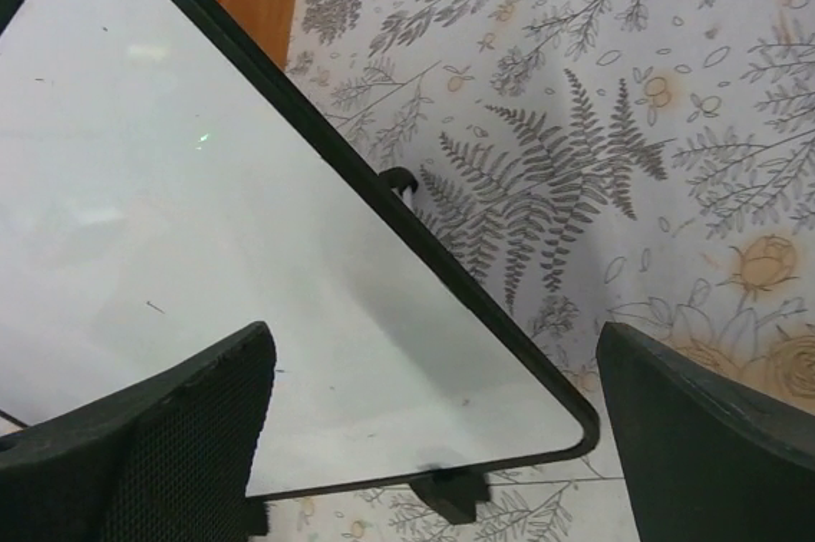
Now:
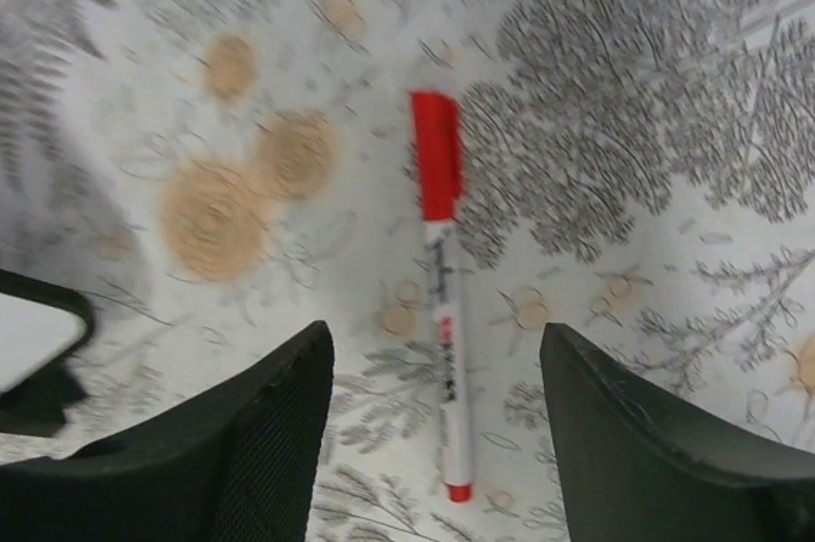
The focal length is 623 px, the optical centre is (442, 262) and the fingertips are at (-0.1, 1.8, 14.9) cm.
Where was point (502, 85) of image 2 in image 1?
out of view
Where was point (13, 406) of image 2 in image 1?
[442, 482]
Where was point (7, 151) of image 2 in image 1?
[515, 270]
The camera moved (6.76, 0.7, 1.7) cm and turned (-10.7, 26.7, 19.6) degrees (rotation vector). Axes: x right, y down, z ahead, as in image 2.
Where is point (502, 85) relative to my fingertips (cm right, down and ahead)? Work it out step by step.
Match in image 1: out of view, so can't triangulate
Estimated depth ≈ 19.9 cm
Right of the camera = (x − centre x) × depth ÷ focal length = (502 − 442) × 19.9 ÷ 623 = 1.9 cm
Down from the camera = (y − centre y) × depth ÷ focal length = (85 − 262) × 19.9 ÷ 623 = -5.7 cm
Offset = (right, down, depth) − fingertips = (1.9, -5.7, 19.9) − (-0.1, 1.8, 14.9) = (2.0, -7.5, 5.0) cm
Between the fingers? no
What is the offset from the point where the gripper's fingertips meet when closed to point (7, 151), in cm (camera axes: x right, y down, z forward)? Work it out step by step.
Match in image 1: (515, 270)
Lens distortion: small
With the camera's turn undone = (515, 270) rotated by (10.7, -26.7, -19.6) degrees = (196, 176)
Shift in x = 196 − 7 = 189 px
Pixels from centre = 196 − 442 = -246 px
Depth = (focal length × move right − pixels from centre × move ahead) ÷ shift = (623 × 6.76 − (-246) × 1.7) ÷ 189 = (4211.48 − (-418.2)) ÷ 189 = 4629.68 ÷ 189 = 24.5 cm
Right of the camera ≈ -17.3 cm
Down from the camera ≈ -4.4 cm
Offset = (right, down, depth) − fingertips = (-17.3, -4.4, 24.5) − (-0.1, 1.8, 14.9) = (-17.2, -6.2, 9.6) cm
Between the fingers? no
